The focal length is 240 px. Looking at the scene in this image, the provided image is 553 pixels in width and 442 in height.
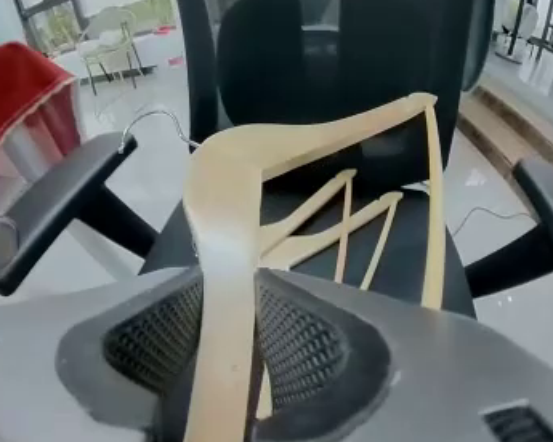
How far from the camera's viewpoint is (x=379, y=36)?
264 millimetres

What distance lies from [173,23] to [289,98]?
275.2cm

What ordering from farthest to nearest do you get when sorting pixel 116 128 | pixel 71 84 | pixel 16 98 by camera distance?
pixel 116 128 → pixel 71 84 → pixel 16 98

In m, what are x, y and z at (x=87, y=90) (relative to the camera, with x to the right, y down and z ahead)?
(-2.114, -1.370, 1.897)

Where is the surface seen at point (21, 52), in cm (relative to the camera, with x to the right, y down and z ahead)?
(-36.8, -22.2, 16.9)

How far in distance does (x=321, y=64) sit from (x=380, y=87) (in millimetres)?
95

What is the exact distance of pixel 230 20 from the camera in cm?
26.9

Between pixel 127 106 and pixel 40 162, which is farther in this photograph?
pixel 127 106

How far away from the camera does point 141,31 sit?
1.884 meters

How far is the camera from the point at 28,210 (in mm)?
195

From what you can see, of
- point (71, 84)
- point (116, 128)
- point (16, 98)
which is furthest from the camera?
point (116, 128)

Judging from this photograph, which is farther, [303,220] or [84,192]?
[303,220]

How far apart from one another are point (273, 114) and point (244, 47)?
119 millimetres

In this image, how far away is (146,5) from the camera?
1.662 metres

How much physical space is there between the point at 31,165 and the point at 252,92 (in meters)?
0.399

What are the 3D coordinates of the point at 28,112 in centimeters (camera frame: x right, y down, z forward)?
(-36.6, -13.7, 21.6)

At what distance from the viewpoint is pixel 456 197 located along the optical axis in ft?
3.961

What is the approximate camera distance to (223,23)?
27.3 centimetres

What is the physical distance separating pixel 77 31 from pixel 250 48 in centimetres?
331.7

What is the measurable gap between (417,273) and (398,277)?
33mm

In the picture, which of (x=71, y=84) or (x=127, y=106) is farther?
(x=127, y=106)

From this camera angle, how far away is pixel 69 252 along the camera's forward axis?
0.899 meters

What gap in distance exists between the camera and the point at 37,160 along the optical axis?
27.6 cm
